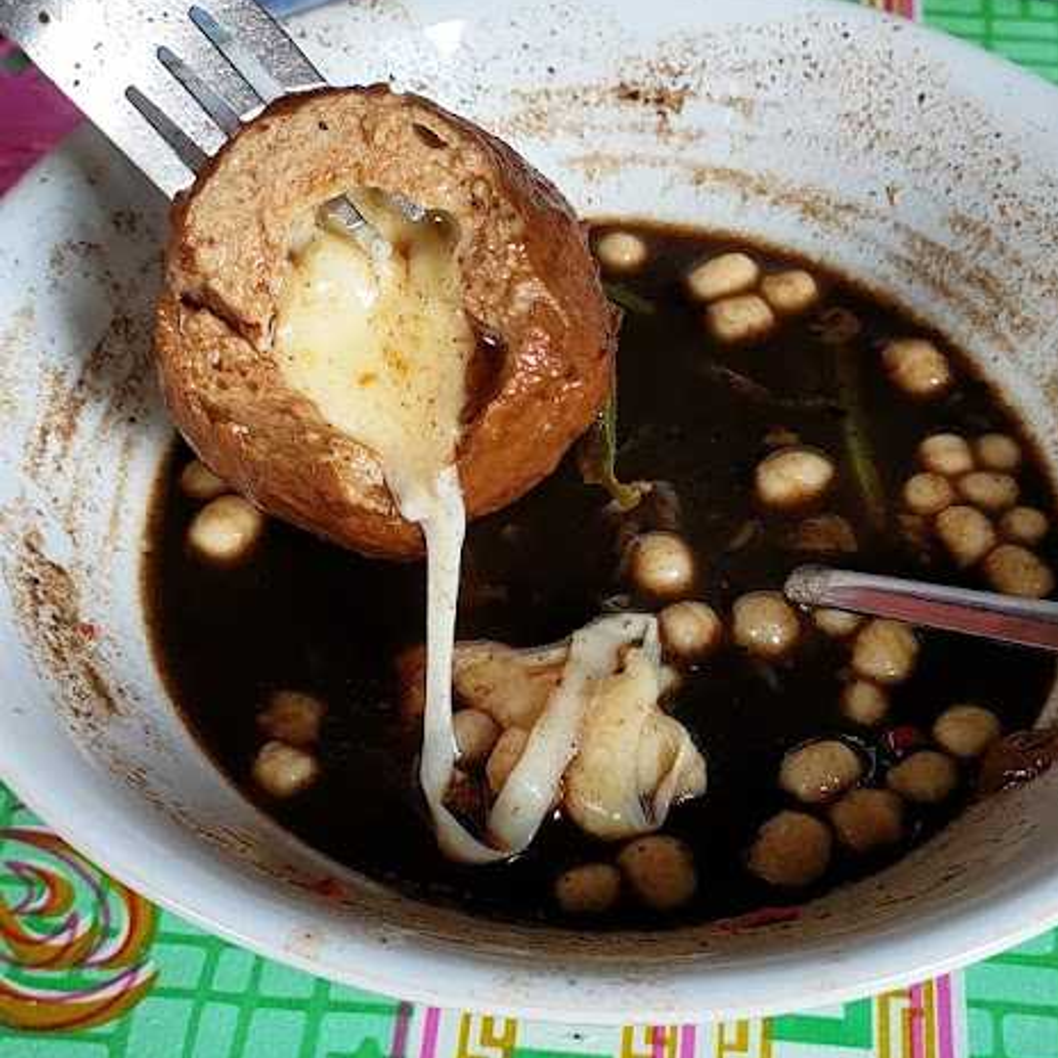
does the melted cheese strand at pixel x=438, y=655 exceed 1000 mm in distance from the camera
nope
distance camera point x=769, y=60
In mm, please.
565 mm
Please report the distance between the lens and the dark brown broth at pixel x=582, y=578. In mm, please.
517 mm
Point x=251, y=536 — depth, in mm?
520 mm
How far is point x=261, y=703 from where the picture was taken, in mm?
497 mm
